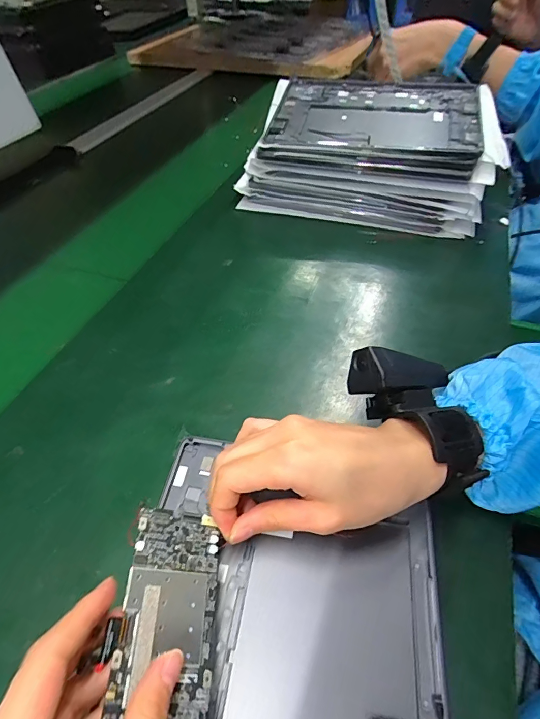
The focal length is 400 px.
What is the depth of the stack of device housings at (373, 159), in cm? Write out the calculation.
Endpoints: (263, 130), (510, 166)
Physical span ≈ 33.5 cm
Span in pixels = √((510 − 263)² + (166 − 130)²) = 250 px
Distance = focal length × physical span / span in pixels = 400 × 33.5 / 250 = 53.6 cm
